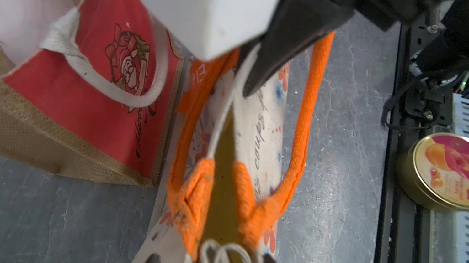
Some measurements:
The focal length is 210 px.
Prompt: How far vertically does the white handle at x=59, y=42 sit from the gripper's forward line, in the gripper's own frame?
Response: up 8.0 cm

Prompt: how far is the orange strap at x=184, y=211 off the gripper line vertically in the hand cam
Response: up 1.7 cm

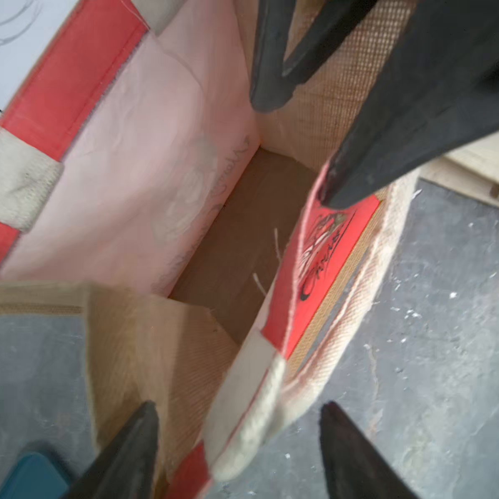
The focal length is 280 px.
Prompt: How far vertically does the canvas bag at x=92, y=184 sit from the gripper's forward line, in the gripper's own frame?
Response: up 4.6 cm

